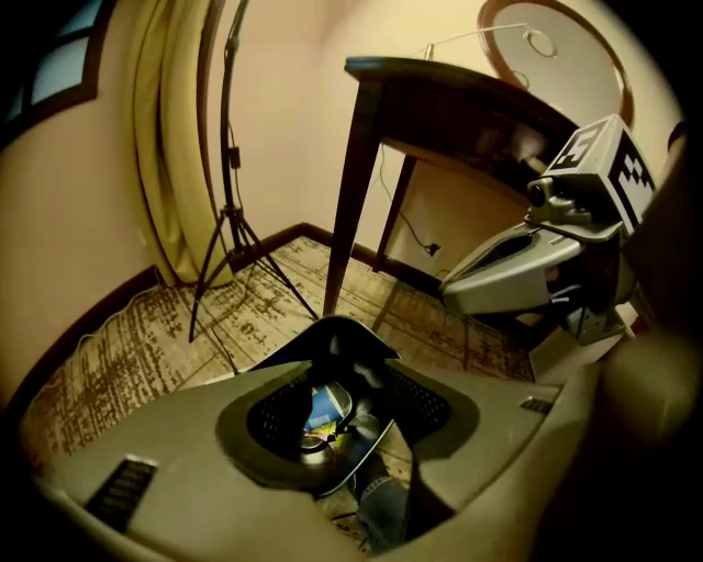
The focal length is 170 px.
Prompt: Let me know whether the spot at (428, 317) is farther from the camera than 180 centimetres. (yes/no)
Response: No

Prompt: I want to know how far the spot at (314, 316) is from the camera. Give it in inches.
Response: 24.6 inches

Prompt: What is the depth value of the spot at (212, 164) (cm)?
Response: 45.7 centimetres

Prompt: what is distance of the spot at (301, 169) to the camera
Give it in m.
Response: 0.852 metres

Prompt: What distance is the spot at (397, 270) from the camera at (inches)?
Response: 35.2 inches

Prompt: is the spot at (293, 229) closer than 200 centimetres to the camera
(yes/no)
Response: Yes

